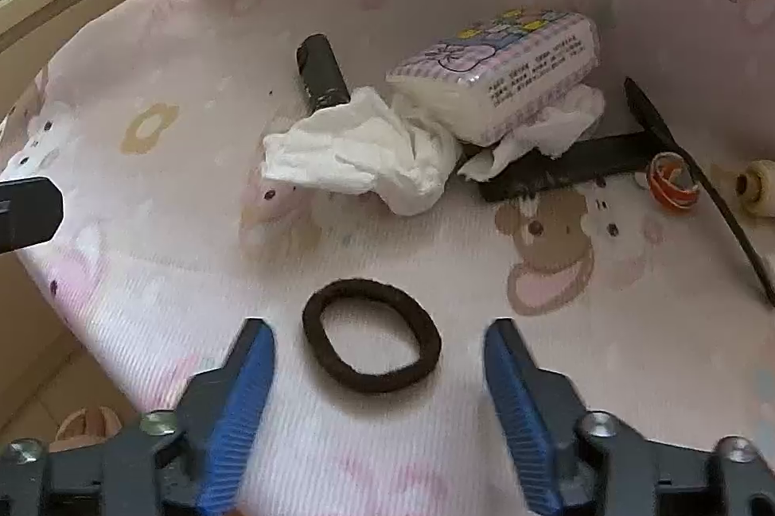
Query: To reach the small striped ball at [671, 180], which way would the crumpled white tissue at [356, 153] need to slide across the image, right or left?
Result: right
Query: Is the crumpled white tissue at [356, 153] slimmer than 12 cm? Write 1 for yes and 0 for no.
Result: 1
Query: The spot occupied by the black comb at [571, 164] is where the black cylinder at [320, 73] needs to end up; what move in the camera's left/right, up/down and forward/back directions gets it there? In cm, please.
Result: right by 10.1 cm, down by 4.2 cm, back by 3.1 cm
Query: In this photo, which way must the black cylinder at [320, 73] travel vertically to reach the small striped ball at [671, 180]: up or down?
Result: down
